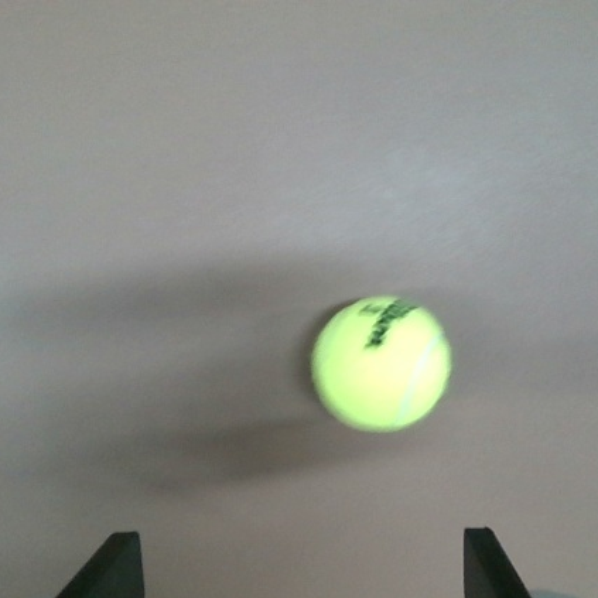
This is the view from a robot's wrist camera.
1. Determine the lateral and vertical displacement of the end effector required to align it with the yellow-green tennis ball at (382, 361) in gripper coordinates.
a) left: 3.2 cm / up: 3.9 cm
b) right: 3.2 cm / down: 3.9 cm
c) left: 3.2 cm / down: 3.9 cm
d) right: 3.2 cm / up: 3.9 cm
d)
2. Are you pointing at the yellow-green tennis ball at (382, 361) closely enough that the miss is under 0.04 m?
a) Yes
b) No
b)
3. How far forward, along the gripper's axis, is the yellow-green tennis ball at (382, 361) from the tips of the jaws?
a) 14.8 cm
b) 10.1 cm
b)
